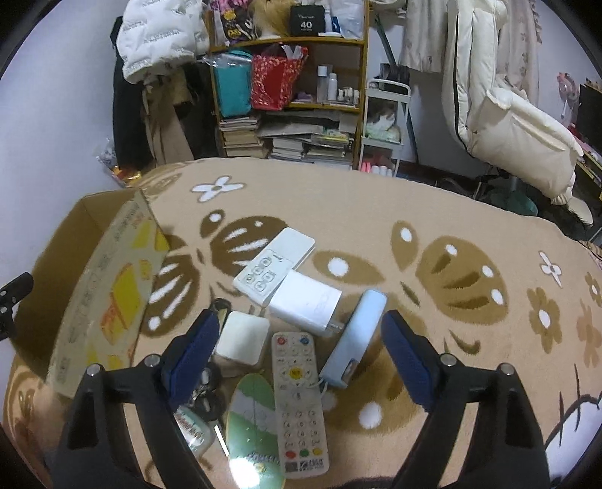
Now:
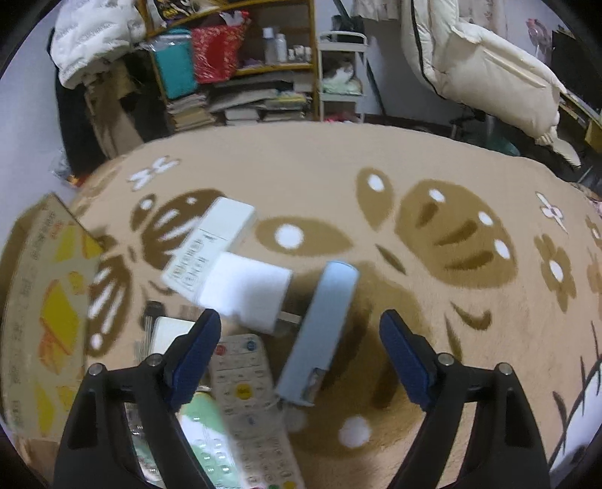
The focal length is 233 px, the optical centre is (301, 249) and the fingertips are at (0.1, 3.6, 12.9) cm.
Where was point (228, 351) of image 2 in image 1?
[288, 342]
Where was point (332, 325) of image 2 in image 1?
[365, 332]
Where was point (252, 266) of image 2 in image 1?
[313, 284]
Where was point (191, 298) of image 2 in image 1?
[260, 301]
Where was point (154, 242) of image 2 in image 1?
[223, 251]
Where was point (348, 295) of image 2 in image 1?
[378, 314]
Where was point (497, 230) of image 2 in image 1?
[496, 281]
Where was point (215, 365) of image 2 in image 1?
[276, 352]
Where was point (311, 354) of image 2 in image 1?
[350, 350]
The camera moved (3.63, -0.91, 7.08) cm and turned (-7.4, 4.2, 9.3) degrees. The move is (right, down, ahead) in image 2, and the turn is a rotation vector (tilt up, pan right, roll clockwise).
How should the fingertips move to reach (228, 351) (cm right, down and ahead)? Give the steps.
Match in image 1: (288, 342)
Lens distortion: too large to triangulate
Estimated depth ~ 15.1 cm
Right of the camera ~ -5.3 cm
Down from the camera ~ 7.4 cm
Offset = (right, down, depth) - fingertips = (-5.3, 7.4, 15.1) - (0.1, 3.6, 12.9) = (-5.4, 3.8, 2.2) cm
If I closed now, would that point be between the fingertips? no
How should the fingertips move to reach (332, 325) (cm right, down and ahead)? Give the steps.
Match in image 1: (365, 332)
Lens distortion: too large to triangulate
Estimated depth ~ 15.2 cm
Right of the camera ~ 2.1 cm
Down from the camera ~ 5.2 cm
Offset = (right, down, depth) - fingertips = (2.1, 5.2, 15.2) - (0.1, 3.6, 12.9) = (2.0, 1.6, 2.3) cm
If I closed now, would that point be between the fingertips? no
